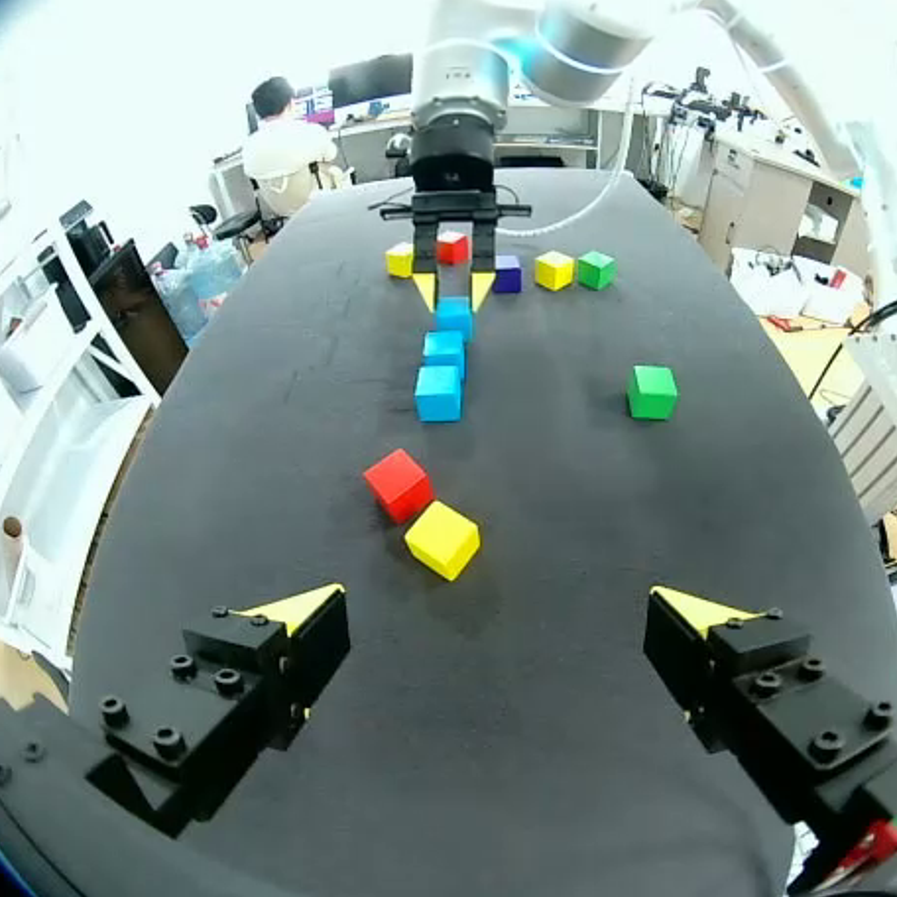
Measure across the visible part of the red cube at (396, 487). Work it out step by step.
True size ≈ 3.5 cm
Opposite edges: (378, 502), (422, 468)
Size in the image = √((422 − 378)² + (502 − 468)²) = 56 px
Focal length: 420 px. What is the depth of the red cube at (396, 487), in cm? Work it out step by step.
Distance = focal length × true size ÷ size in the image = 420 × 3.5 ÷ 56 = 26.2 cm
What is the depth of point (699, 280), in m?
0.448
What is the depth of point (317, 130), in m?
1.498
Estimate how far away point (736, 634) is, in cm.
6.7
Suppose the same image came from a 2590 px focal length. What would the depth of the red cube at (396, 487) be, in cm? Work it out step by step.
Distance = focal length × true size ÷ size in the image = 2590 × 3.5 ÷ 56 = 161.9 cm
